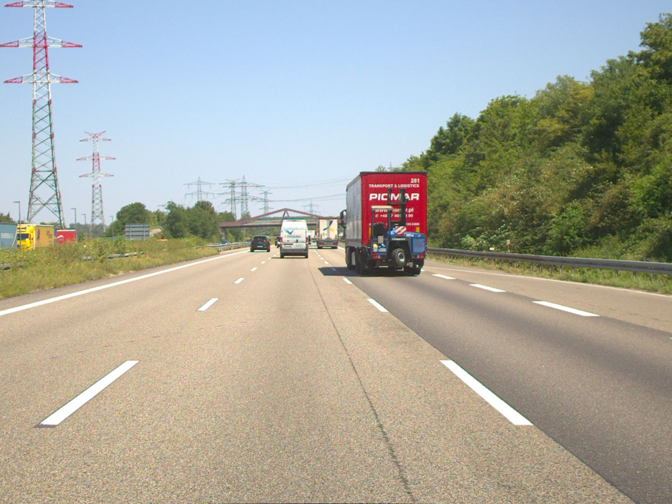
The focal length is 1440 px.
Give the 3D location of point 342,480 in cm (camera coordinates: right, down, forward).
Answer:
(4, 141, 897)

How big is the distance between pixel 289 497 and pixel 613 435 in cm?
358

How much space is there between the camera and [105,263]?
54609mm

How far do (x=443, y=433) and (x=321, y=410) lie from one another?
1730mm

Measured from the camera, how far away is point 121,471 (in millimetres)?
9203

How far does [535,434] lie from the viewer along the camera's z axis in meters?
11.0

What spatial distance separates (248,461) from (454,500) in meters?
1.83

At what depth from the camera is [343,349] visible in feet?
63.0

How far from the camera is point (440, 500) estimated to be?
8321 millimetres

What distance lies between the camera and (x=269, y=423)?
11627 millimetres

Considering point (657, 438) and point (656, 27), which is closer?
point (657, 438)

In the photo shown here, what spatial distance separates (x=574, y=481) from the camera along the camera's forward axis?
8978 millimetres

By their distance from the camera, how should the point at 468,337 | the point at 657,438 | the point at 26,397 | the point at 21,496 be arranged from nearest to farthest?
the point at 21,496
the point at 657,438
the point at 26,397
the point at 468,337

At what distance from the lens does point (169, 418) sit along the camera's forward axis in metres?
11.8

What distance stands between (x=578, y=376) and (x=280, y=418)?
4.64 metres

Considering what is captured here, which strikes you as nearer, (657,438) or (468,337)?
(657,438)

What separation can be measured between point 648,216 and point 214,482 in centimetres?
5127

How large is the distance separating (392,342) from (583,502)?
12.0 metres

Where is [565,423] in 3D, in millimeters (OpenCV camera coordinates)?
(1886, 1400, 11874)

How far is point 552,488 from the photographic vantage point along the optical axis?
8706mm

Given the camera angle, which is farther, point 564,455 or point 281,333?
point 281,333

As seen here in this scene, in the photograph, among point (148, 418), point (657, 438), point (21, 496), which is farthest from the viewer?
point (148, 418)

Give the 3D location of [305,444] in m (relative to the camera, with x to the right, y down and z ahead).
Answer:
(-0.22, 1.38, 10.43)
